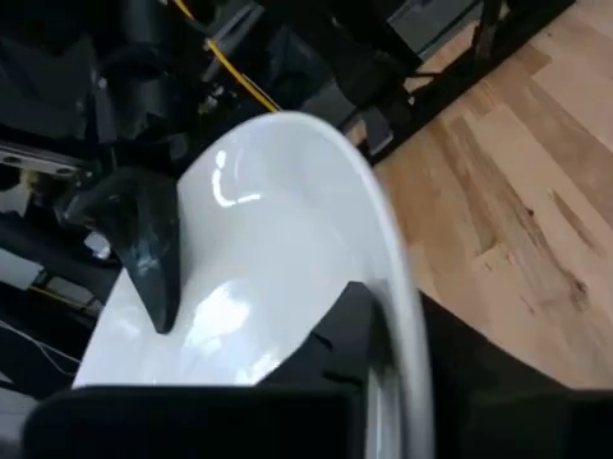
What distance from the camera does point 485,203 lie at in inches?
18.88

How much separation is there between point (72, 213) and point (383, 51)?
0.54 m

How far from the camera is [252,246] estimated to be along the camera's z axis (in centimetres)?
18.6

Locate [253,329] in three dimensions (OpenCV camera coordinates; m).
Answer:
(-0.022, 0.042, 0.176)

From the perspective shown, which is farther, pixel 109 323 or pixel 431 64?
pixel 431 64

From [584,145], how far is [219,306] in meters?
0.42

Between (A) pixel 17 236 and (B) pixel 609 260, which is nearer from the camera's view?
(B) pixel 609 260

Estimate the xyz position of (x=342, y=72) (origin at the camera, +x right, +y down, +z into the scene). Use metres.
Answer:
(0.055, -0.237, 0.620)

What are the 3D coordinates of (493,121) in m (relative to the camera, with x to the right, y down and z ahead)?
(0.254, -0.147, 0.545)

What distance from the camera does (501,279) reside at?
410mm

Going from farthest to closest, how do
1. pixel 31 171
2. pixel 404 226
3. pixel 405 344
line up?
pixel 404 226 > pixel 31 171 > pixel 405 344

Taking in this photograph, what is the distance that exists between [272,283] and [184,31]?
7.10 inches

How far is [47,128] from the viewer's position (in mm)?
185

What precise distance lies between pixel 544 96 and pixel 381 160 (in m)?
0.28

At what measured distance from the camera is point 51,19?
0.726 ft

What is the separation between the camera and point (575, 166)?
412mm

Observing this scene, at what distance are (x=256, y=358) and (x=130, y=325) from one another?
0.284ft

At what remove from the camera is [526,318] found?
368 millimetres

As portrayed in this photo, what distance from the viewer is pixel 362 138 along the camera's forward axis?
0.77 m

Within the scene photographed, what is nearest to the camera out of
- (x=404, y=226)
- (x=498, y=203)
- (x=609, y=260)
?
(x=609, y=260)

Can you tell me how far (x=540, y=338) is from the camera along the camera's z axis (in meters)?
0.35

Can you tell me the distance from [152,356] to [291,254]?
0.10 meters

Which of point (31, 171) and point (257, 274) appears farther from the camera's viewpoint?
point (31, 171)
